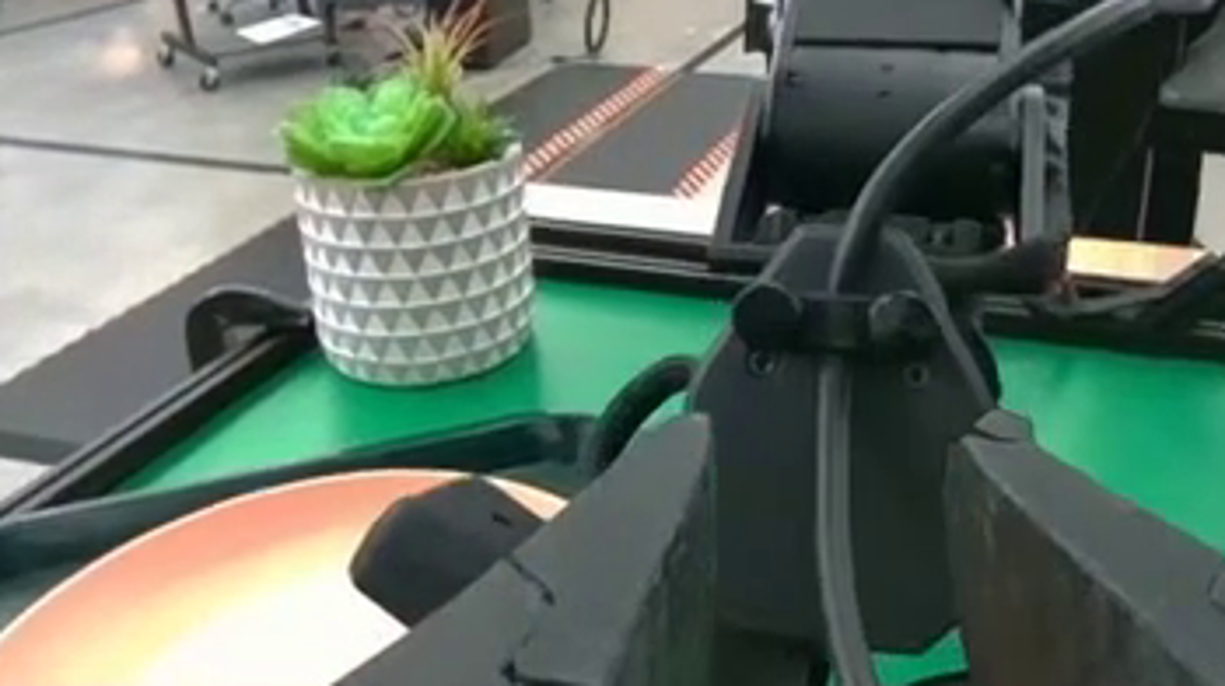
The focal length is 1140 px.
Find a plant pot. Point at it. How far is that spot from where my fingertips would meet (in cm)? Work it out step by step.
Where the fingertips would meet: at (832, 466), depth ≈ 11.0 cm
Plant pot: at (418, 243), depth ≈ 64.5 cm
Ahead = object depth - fingertip depth = 64.5 - 11.0 = 53.5 cm
Right of the fingertips ≈ -18.6 cm
Down from the fingertips ≈ -3.3 cm
Straight-line distance = √(ahead² + right² + down²) = √(53.5² + (-18.6)² + (-3.3)²) = 56.7 cm
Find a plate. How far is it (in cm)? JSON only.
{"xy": [215, 610], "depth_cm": 48.3}
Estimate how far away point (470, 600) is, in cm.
6.8
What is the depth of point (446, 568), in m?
0.306
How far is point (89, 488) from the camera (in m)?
0.571
